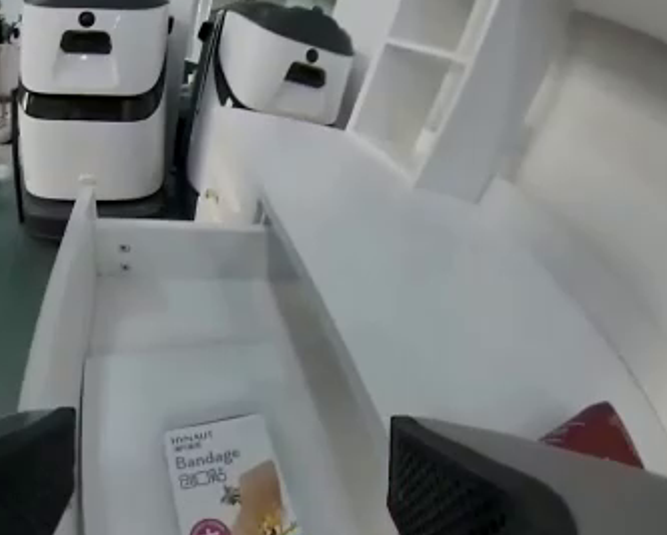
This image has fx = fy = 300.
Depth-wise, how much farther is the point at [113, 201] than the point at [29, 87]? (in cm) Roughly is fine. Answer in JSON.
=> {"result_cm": 40}
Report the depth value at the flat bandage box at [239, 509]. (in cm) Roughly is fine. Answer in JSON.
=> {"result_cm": 18}
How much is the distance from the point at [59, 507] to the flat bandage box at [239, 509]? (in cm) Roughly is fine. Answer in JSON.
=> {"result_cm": 17}
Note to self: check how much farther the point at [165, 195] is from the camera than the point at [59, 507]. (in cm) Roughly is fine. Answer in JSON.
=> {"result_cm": 115}
